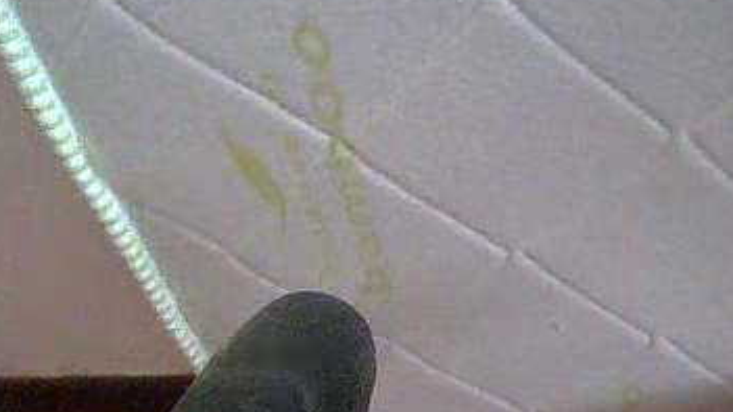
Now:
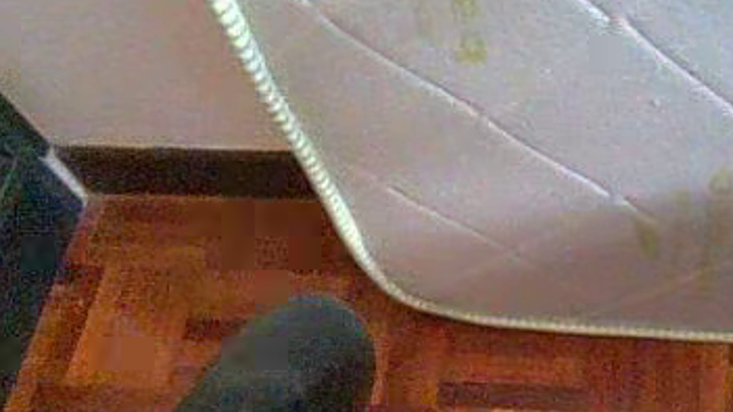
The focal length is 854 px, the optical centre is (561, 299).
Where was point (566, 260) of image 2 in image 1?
out of view
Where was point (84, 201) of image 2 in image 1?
out of view
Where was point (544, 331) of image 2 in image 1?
out of view
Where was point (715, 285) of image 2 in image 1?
out of view
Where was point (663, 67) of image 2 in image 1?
[562, 295]
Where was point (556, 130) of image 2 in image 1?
[465, 355]
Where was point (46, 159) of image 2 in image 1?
out of view
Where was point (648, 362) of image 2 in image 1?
out of view
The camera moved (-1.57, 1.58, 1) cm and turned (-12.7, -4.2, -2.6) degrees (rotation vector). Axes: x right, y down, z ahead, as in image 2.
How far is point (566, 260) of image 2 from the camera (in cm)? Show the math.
In image 1: out of view, so can't triangulate
Depth ≈ 61.3 cm
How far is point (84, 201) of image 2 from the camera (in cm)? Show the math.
In image 1: out of view, so can't triangulate
Depth ≈ 84.1 cm
